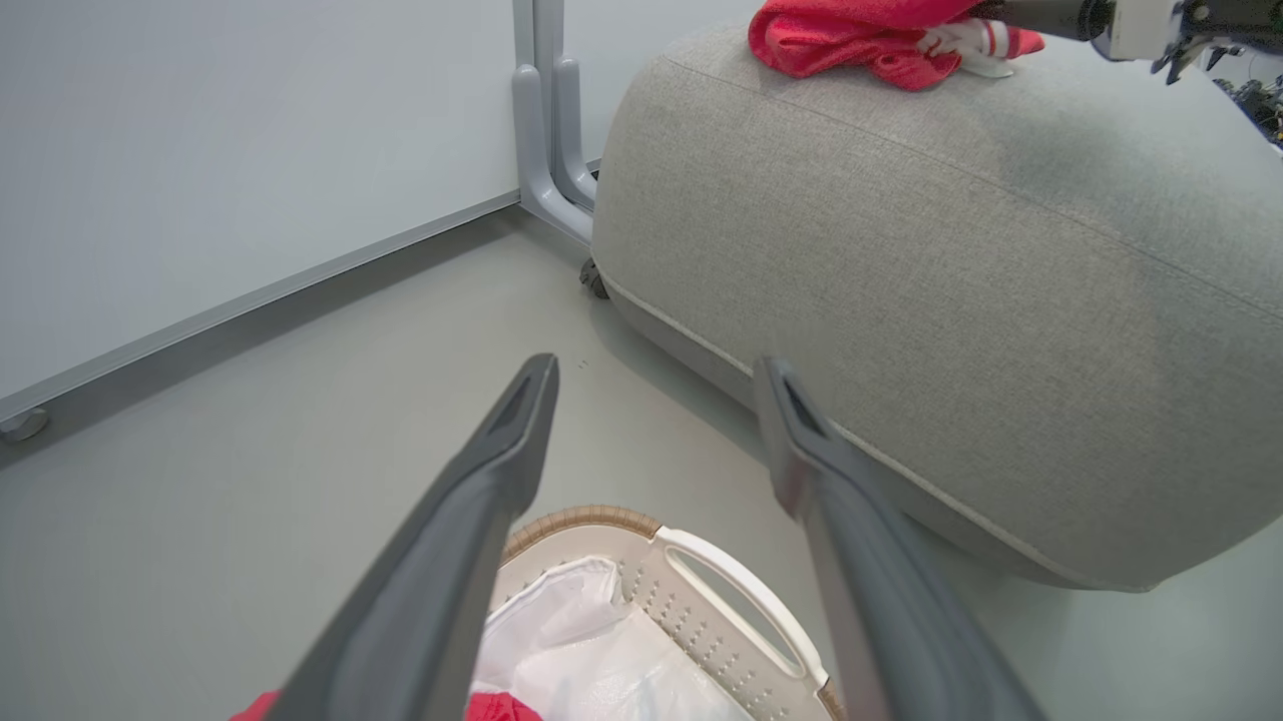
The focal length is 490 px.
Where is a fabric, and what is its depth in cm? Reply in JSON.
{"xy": [959, 241], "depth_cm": 29.4}
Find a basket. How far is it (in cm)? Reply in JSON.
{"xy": [777, 684], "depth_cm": 27.0}
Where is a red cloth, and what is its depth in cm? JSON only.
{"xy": [813, 36], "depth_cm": 32.0}
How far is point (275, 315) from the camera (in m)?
0.561
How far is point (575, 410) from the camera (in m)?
0.526
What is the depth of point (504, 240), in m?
0.719
